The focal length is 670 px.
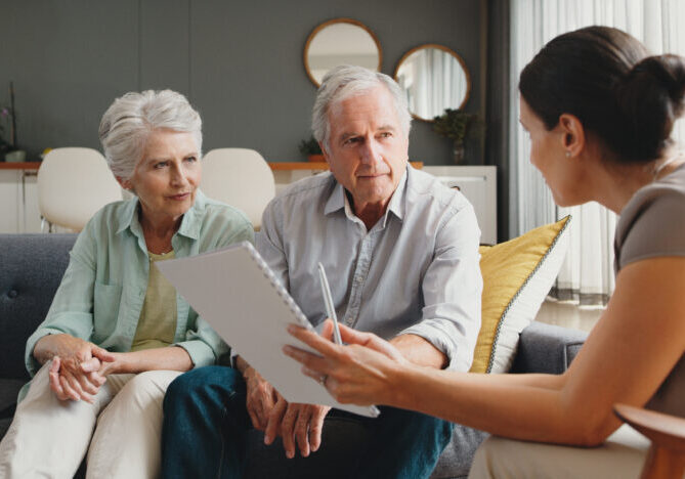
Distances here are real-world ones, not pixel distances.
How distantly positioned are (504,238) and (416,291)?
14.5 ft

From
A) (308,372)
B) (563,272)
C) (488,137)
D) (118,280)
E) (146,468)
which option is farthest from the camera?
(488,137)

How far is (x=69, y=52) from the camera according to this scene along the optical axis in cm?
603

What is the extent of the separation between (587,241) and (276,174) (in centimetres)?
237

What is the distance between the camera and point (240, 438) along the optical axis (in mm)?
1369

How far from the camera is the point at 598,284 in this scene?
169 inches

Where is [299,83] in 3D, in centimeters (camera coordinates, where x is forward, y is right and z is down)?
(614, -40, -143)

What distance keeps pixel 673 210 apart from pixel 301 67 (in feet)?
18.4

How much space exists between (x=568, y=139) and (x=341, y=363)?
47cm

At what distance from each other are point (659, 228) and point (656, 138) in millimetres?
171

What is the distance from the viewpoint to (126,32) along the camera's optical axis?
605 cm

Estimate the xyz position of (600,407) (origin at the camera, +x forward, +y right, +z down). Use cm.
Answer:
(84, 32, 21)

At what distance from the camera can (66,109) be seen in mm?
6008

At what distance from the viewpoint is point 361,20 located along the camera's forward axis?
20.1 feet

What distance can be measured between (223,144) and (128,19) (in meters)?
1.40

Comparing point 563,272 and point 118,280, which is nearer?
point 118,280

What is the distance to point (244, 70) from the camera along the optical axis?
20.1 ft

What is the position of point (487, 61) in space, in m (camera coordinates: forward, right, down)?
(6.08, 1.32, -1.62)

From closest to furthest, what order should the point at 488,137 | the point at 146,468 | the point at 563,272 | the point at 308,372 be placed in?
the point at 308,372, the point at 146,468, the point at 563,272, the point at 488,137

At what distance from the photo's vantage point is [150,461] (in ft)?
4.26

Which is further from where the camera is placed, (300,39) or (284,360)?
(300,39)

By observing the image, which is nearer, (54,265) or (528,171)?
(54,265)

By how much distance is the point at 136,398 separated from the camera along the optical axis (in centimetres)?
134
